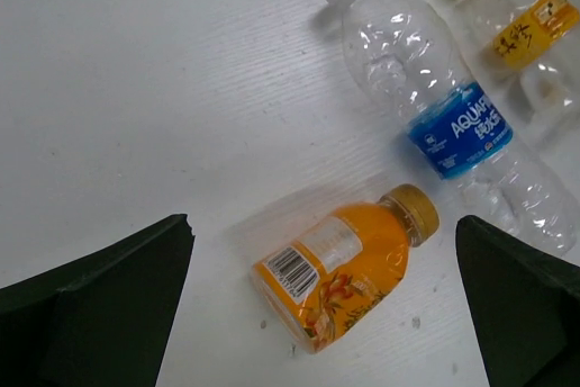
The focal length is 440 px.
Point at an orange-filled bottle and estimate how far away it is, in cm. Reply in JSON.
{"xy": [342, 269], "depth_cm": 24.6}
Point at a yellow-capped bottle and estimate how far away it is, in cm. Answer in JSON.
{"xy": [538, 41], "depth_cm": 28.6}
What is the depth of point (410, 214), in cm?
27.8
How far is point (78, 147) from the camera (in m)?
0.277
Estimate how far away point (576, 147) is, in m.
0.344
